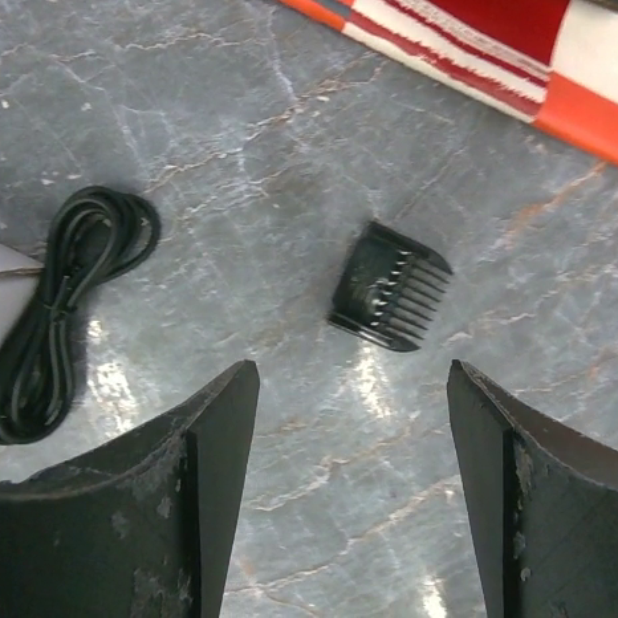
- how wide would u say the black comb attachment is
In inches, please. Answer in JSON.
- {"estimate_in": 1.8}
